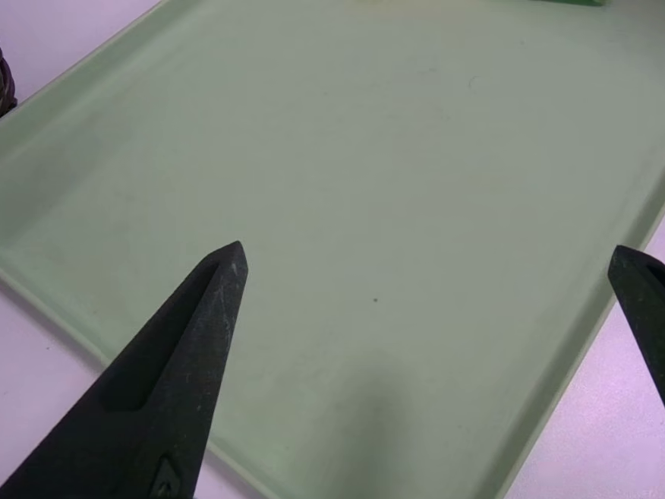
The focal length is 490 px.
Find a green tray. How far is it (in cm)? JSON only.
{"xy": [431, 146], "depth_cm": 25.1}
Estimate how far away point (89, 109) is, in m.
0.239
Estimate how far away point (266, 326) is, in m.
0.210
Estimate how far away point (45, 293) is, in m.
0.206
